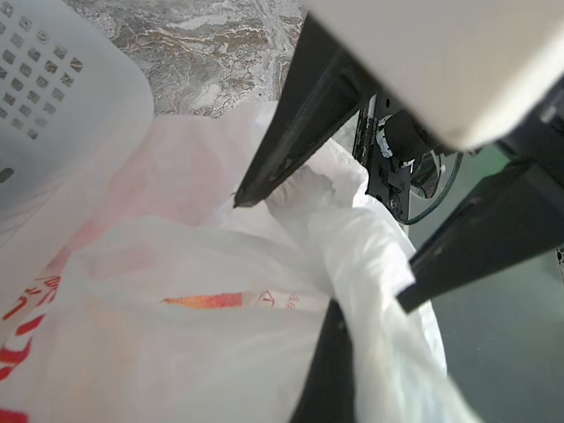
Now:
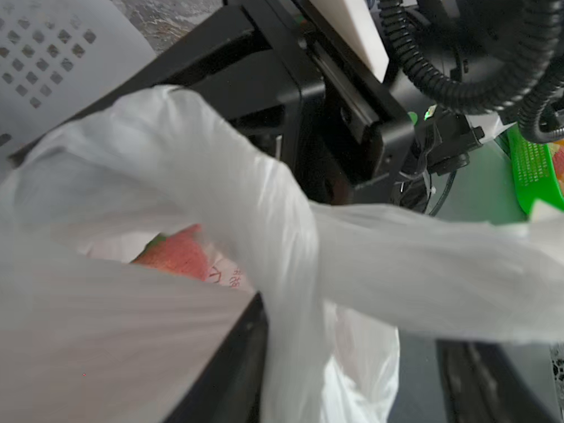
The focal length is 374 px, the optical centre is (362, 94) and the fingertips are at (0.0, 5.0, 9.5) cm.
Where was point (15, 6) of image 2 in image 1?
[0, 43]
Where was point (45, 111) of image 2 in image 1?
[43, 141]
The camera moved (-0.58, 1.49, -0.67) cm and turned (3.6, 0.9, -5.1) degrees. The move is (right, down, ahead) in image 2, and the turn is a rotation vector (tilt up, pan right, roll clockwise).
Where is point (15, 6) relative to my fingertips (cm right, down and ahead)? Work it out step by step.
Match in image 1: (0, 43)
Lens distortion: small, but non-square pixels can throw off triangulation
Estimated depth: about 21.7 cm
Right of the camera: about -20.1 cm
Down from the camera: about -4.8 cm
From the fingertips = (right, down, depth) - fingertips = (-20.1, -4.8, 21.7) - (0.0, 5.0, 9.5) = (-20.1, -9.8, 12.2) cm
Between the fingers? no
